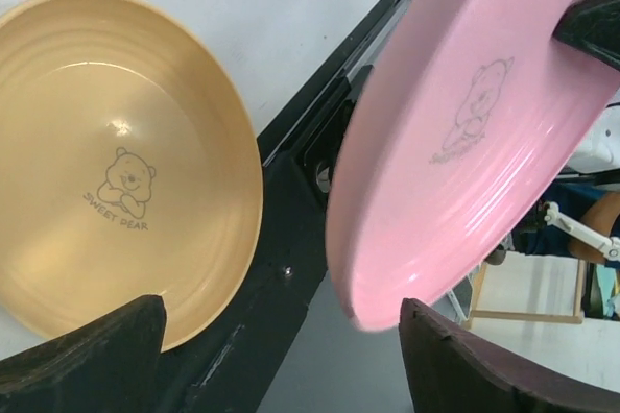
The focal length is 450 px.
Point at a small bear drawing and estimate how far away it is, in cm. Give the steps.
Pixel: (124, 190)
Opposite edges: (119, 205), (141, 158)
Apparent span = √((141 − 119)² + (205 − 158)²) = 52 px
Actual span ≈ 3.3 cm
Distance = focal length × actual span / apparent span = 450 × 3.3 / 52 = 28.6 cm
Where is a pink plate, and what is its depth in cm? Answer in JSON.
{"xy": [484, 99], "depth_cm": 18.1}
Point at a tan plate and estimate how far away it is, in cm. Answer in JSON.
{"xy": [100, 164], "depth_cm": 25.8}
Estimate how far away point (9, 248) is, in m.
0.223
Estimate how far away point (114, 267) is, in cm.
26.6
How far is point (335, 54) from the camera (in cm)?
47.6
